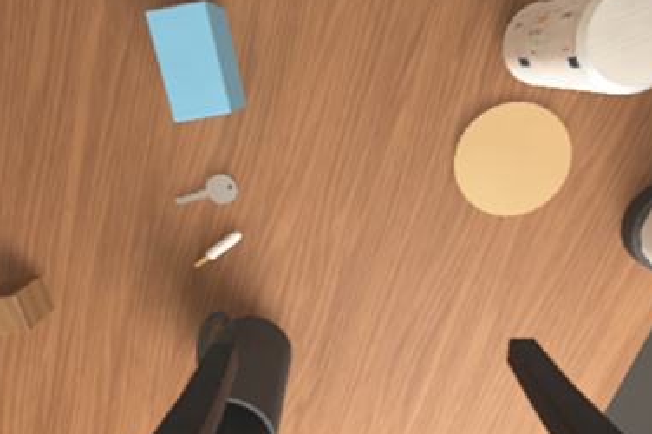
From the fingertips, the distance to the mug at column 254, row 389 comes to 244 mm.
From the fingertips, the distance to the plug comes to 285 mm.
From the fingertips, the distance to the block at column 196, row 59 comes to 249 mm.
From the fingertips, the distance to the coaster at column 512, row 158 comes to 286 mm.
